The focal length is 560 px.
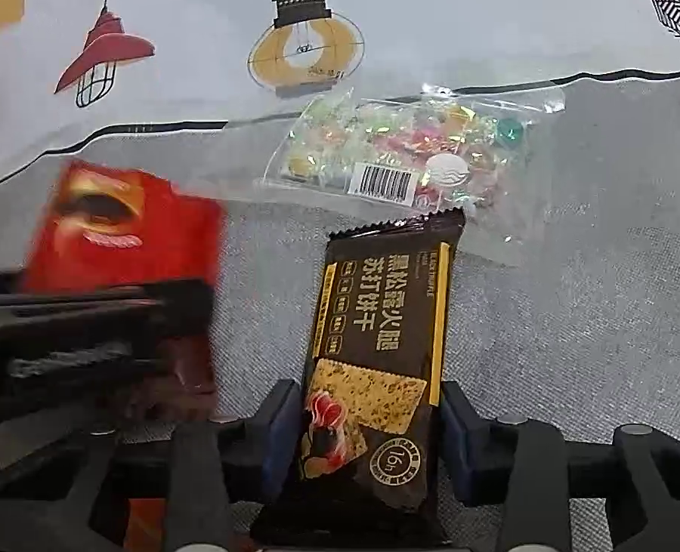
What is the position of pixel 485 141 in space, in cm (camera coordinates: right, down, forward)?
(6.4, -6.0, 24.0)

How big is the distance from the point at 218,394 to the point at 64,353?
6.4cm

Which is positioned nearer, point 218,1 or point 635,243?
point 635,243

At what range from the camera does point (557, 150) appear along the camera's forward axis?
0.228 metres

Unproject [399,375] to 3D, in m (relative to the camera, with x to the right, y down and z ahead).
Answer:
(0.014, 0.025, 0.137)

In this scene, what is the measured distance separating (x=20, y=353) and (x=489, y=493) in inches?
4.17

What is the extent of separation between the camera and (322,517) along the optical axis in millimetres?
122

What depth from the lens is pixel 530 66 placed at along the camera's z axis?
10.69 inches

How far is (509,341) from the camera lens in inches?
6.80

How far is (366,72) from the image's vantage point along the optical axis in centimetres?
28.7

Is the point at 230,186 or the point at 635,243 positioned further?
the point at 230,186

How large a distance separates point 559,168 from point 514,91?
6.4 centimetres

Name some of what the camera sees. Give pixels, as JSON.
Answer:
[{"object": "red packet", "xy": [125, 225]}]

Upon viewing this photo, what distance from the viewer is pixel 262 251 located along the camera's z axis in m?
0.222

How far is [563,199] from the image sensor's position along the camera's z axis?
0.208 metres

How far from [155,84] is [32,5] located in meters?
0.144

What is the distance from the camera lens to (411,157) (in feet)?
0.786

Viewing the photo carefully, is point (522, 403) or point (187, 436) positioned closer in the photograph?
point (187, 436)
